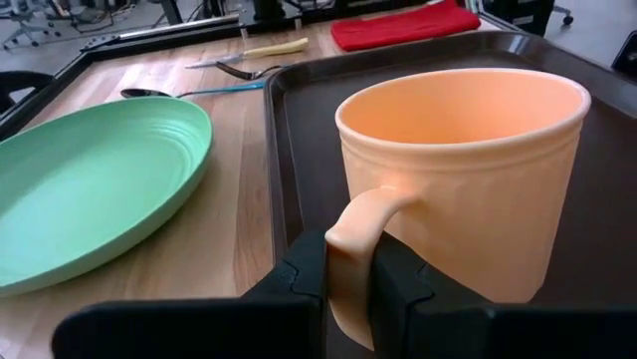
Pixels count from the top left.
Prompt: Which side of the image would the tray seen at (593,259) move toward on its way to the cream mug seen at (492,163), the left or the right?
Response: Left

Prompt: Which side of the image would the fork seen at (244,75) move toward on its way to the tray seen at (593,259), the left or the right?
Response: Right

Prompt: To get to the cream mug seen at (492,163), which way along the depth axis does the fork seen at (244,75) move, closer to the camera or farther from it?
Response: Closer

